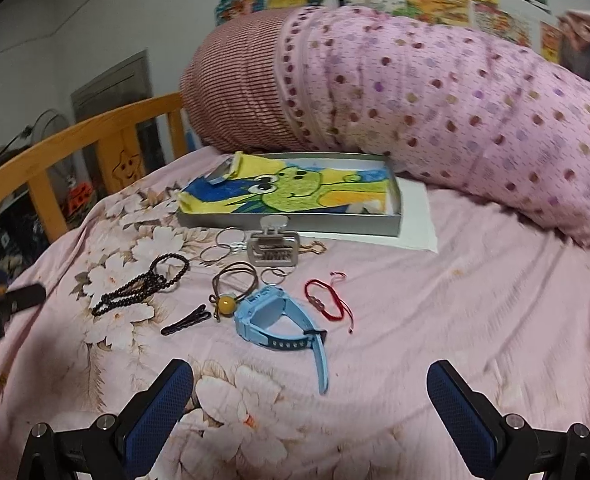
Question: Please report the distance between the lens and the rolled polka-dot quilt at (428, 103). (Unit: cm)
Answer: From the viewpoint of this photo, the rolled polka-dot quilt at (428, 103) is 40.0 cm away.

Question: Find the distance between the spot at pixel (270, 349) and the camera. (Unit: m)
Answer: From where the picture was taken, the spot at pixel (270, 349) is about 0.231 m away.

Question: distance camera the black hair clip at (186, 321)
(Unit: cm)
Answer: The range from the camera to the black hair clip at (186, 321) is 26.4 cm.

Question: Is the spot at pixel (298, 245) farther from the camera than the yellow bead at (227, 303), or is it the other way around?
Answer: Between the spot at pixel (298, 245) and the yellow bead at (227, 303), the one lying at greater depth is the spot at pixel (298, 245).

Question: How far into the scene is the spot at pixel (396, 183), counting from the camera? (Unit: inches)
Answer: The range from the camera to the spot at pixel (396, 183) is 17.3 in.

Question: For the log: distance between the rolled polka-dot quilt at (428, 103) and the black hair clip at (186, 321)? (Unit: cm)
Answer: The straight-line distance between the rolled polka-dot quilt at (428, 103) and the black hair clip at (186, 321) is 48.7 cm.

